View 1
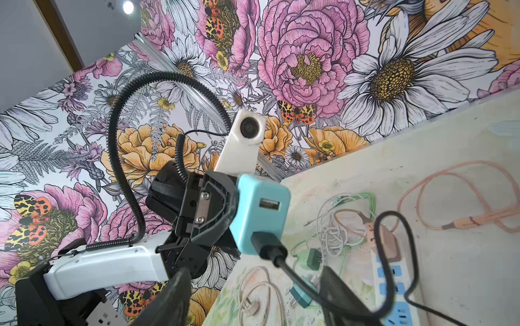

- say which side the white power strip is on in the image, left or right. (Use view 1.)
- Right
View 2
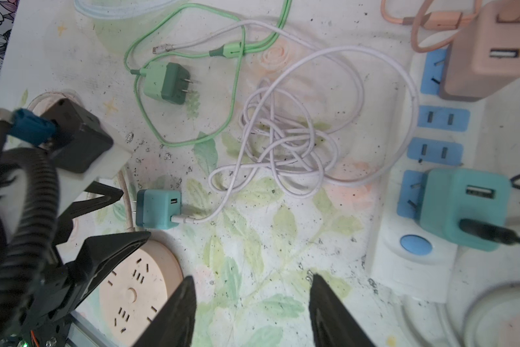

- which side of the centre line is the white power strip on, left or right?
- Right
